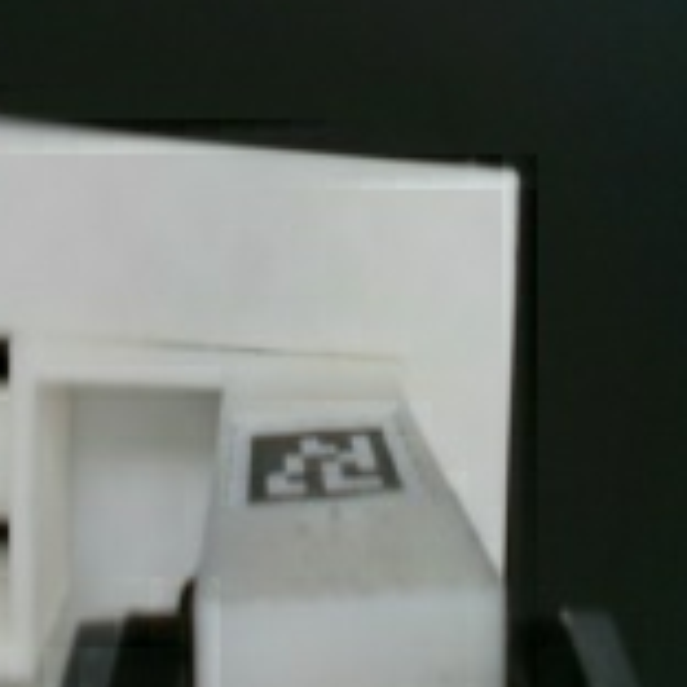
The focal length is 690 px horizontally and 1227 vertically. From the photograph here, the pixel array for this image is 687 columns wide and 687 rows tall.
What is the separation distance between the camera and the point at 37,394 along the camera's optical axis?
132 mm

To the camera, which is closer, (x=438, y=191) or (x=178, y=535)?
(x=438, y=191)

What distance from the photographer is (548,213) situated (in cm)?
16.3

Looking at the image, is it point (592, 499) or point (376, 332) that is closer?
point (376, 332)

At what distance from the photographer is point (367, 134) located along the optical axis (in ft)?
0.513

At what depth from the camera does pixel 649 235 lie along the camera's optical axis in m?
0.166

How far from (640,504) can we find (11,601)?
141 mm

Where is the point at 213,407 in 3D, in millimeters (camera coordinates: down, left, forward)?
(9, 31, 163)

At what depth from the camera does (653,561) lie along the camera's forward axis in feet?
0.566

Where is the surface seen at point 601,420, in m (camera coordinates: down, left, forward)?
(0.010, -0.060, 0.169)

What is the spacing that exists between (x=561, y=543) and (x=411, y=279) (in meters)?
0.062

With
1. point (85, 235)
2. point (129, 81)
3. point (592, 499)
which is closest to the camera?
point (85, 235)

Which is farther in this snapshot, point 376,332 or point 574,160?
point 574,160

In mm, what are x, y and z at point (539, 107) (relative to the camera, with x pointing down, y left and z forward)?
(-30, -45, 161)

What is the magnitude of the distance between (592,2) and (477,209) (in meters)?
0.051

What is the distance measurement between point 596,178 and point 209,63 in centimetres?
9.0

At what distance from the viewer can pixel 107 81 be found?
14.8cm

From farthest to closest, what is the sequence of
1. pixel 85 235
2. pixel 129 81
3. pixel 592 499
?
pixel 592 499, pixel 129 81, pixel 85 235

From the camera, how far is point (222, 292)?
132 mm

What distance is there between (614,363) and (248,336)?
0.088 meters

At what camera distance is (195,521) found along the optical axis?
6.51 inches

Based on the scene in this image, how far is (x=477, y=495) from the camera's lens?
0.138 metres
